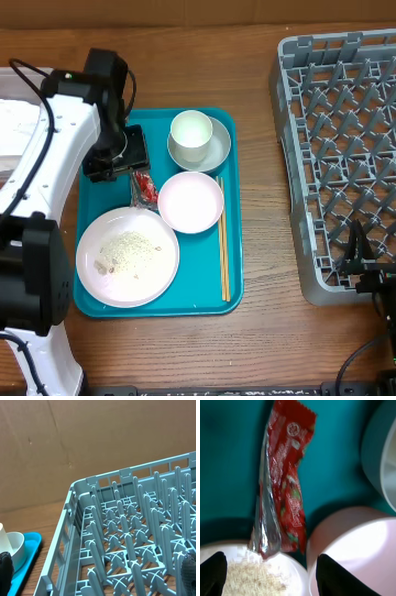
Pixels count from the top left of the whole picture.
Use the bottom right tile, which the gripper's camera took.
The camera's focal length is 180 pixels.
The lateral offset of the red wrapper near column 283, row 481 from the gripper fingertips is 1 centimetre right.
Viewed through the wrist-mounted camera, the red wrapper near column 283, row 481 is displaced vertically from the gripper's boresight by 2 centimetres up.
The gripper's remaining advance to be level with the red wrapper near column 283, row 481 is 6 centimetres.
